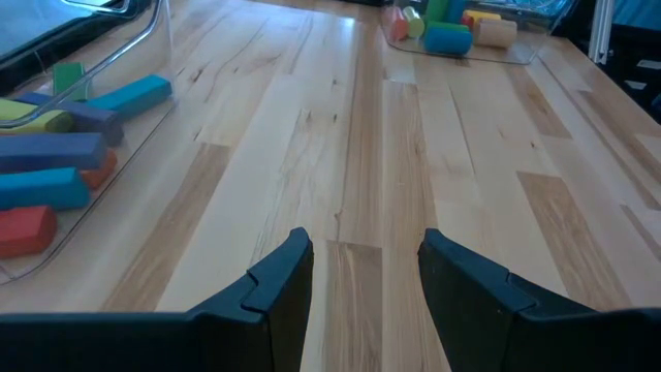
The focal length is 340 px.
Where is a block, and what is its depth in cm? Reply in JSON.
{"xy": [28, 223], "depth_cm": 19.7}
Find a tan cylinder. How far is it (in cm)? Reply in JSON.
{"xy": [494, 31], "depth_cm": 50.8}
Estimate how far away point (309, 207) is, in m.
0.252
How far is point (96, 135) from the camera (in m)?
0.235
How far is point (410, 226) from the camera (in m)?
0.250
